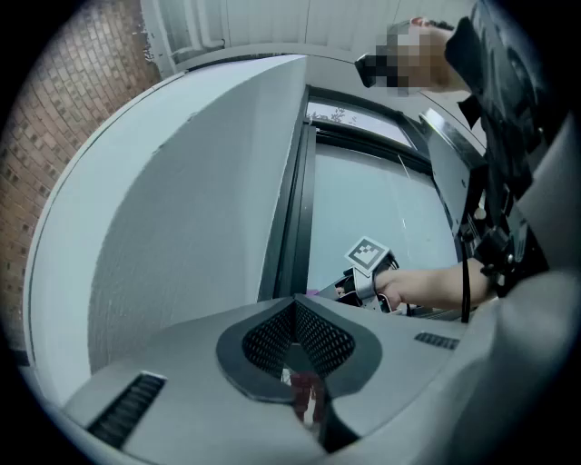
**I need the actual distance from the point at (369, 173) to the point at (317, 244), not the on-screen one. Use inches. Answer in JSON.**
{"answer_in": 16.6}

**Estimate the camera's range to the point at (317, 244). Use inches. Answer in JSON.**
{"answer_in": 15.9}

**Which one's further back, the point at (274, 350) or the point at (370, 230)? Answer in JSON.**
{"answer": "point at (370, 230)"}

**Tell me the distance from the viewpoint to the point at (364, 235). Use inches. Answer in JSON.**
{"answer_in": 16.7}

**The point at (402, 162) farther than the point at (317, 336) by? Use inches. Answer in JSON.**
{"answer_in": 18.8}

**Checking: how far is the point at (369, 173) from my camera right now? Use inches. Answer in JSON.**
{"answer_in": 20.9}

